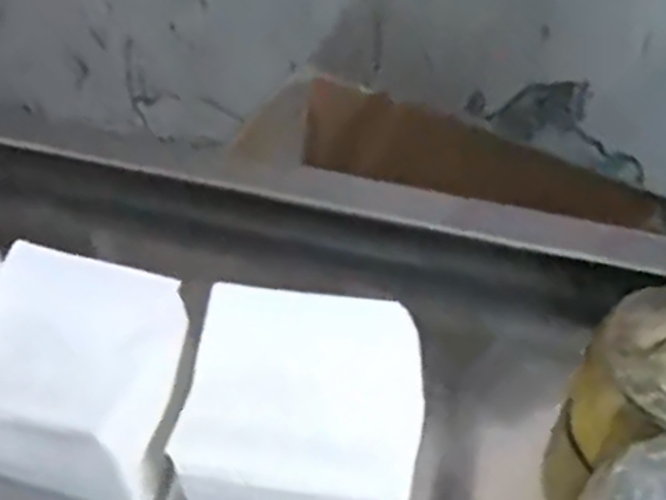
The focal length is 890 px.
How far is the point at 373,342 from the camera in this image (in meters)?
0.53

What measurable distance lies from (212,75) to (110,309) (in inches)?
50.84

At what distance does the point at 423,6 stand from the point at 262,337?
1066 millimetres

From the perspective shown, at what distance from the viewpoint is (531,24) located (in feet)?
4.75

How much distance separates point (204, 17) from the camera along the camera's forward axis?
5.439 feet

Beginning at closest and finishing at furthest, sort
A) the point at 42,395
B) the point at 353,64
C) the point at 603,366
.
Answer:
the point at 42,395
the point at 603,366
the point at 353,64

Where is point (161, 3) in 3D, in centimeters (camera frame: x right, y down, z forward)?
(-33.6, -48.1, 169.4)

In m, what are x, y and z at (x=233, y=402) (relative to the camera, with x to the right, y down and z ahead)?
(-0.056, 0.084, 0.504)

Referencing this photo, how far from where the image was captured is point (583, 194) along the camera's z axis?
1018 millimetres

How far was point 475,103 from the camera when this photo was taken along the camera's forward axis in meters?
1.56

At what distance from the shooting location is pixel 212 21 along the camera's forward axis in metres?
1.65

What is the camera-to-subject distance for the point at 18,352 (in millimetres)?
505

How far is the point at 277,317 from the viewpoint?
528 millimetres

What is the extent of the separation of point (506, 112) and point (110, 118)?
795 mm

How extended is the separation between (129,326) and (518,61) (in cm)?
112.7

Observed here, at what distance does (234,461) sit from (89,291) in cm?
13.6

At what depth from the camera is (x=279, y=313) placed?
0.53 meters

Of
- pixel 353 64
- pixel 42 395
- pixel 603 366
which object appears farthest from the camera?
pixel 353 64

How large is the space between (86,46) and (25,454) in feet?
4.54

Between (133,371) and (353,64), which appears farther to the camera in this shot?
(353,64)

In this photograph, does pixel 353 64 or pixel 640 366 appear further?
pixel 353 64

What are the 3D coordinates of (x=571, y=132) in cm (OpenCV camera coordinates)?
(39.8, -20.0, 151.9)
